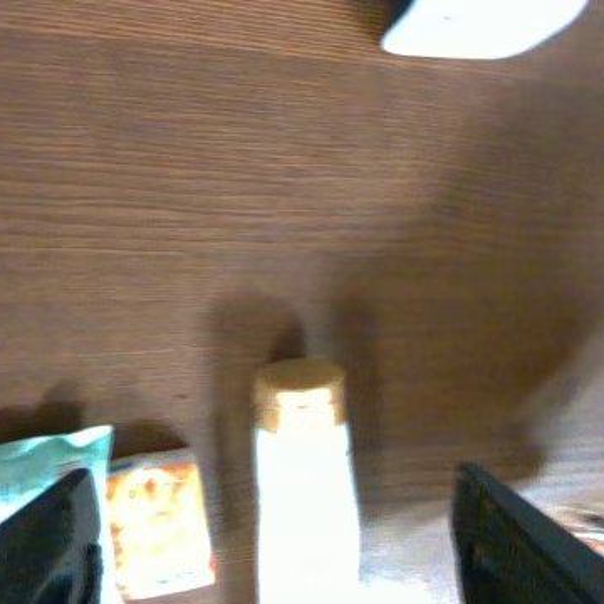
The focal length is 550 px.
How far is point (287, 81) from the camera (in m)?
0.293
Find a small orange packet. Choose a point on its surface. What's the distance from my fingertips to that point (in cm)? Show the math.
Where the fingertips would meet: at (274, 495), depth ~ 9.5 cm
Small orange packet: at (160, 527), depth ~ 28.4 cm
Forward = object depth - fingertip depth = 28.4 - 9.5 = 18.9 cm
Right of the fingertips ~ -6.2 cm
Down from the fingertips ~ 8.4 cm
Straight-line distance = sqrt(forward**2 + right**2 + down**2) = sqrt(18.9**2 + (-6.2)**2 + 8.4**2) = 21.6 cm
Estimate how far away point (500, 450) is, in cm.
37.3
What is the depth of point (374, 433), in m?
0.343
